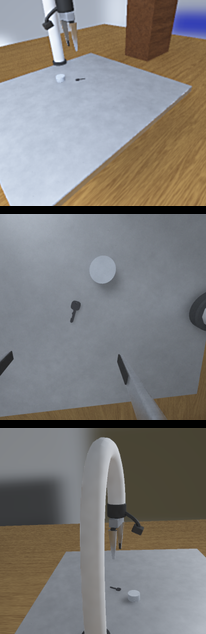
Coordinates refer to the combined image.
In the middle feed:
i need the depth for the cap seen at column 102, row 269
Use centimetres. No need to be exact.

I'd say 23 centimetres.

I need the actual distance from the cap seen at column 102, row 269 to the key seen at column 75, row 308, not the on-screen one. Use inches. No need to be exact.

It's about 4 inches.

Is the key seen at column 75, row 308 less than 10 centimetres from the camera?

No.

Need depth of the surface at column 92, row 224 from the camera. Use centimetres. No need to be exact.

Somewhere near 22 centimetres.

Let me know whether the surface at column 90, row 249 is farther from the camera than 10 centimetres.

Yes.

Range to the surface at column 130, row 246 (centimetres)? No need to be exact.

About 24 centimetres from the camera.

